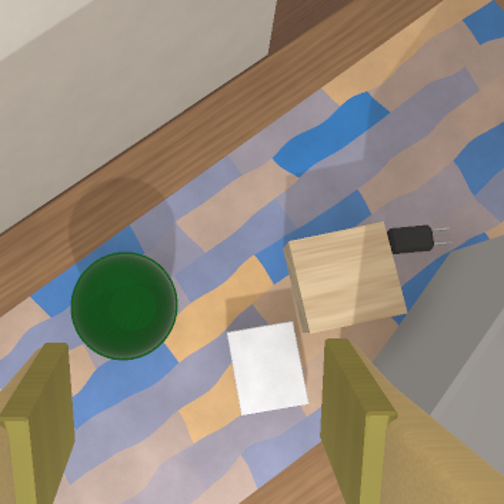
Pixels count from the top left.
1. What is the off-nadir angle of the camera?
~8 degrees
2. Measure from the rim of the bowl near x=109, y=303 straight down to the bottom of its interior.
~5 cm
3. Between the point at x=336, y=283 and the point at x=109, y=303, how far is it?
~20 cm
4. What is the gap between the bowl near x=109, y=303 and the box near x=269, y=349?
~5 cm
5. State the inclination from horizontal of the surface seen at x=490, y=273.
~90 degrees
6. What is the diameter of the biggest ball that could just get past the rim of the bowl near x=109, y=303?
~9 cm
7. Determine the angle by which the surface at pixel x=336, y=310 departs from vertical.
~90 degrees
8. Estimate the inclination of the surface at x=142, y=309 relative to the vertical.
~90 degrees
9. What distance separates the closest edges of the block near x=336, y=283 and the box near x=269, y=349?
~1 cm
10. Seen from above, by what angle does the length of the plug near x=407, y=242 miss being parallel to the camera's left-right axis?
~6 degrees
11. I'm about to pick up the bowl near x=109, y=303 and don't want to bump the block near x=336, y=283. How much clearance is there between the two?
~10 cm
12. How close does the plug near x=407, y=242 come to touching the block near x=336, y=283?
~1 cm
